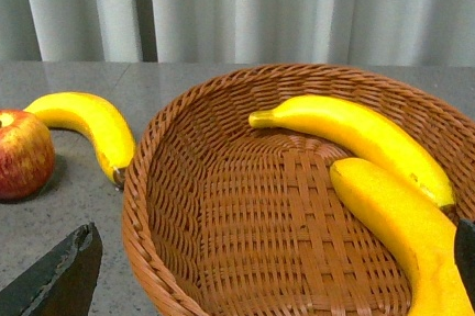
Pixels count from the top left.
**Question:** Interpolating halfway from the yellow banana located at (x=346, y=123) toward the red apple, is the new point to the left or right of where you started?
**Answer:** Left.

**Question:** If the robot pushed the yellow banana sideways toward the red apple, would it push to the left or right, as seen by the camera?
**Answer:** Left.

